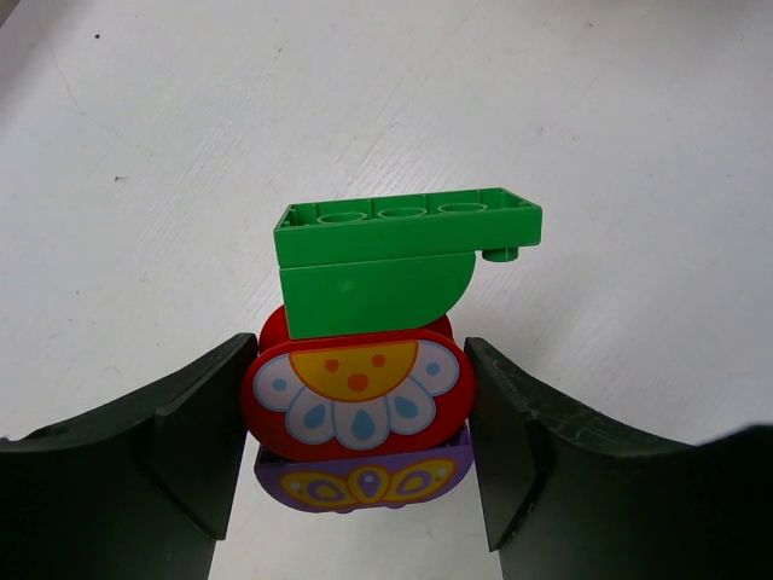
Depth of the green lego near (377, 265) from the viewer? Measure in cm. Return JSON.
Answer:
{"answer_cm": 11.2}
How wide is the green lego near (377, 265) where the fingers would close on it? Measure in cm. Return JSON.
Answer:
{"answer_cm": 5.7}
